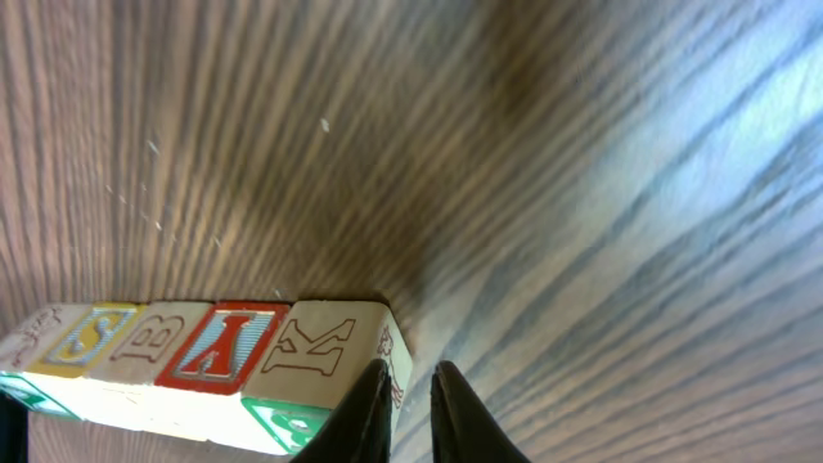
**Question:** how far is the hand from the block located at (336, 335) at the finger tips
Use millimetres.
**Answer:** 23 mm

